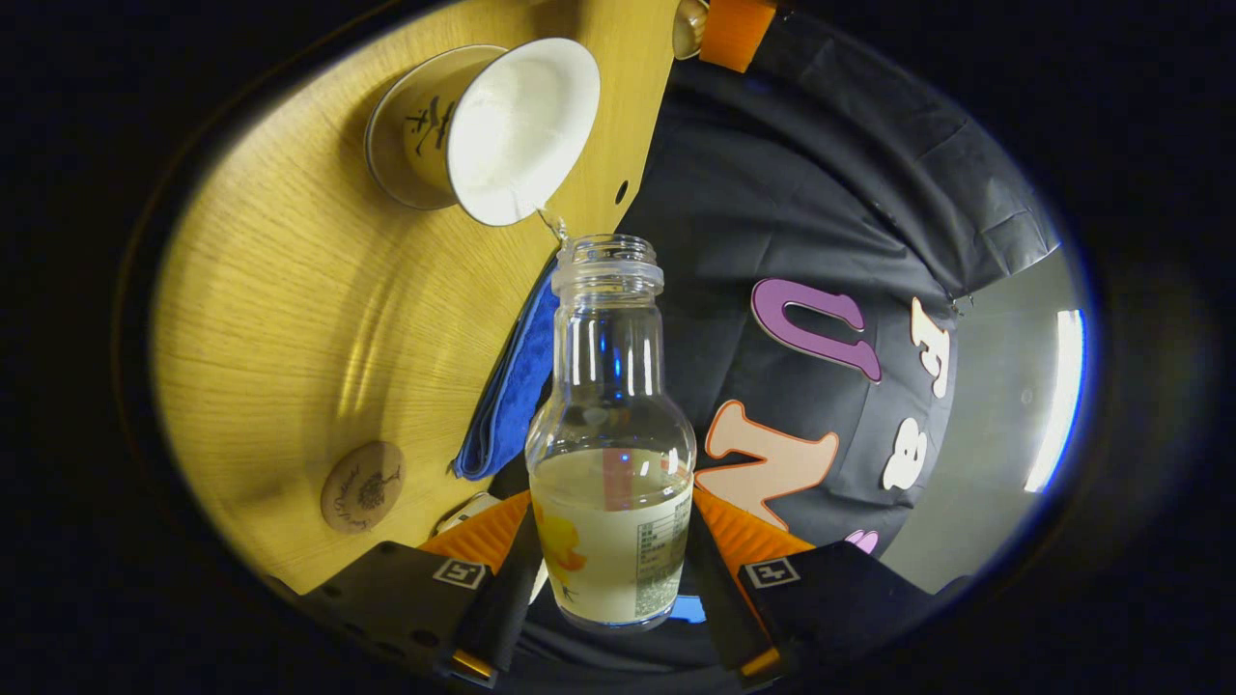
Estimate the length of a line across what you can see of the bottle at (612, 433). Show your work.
Real span: about 5.8 cm
Endpoints: (528, 433), (693, 433)
Apparent span = 693 - 528 = 165 px
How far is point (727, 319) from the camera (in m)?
0.59
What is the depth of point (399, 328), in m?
0.17
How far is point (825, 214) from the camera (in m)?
0.58
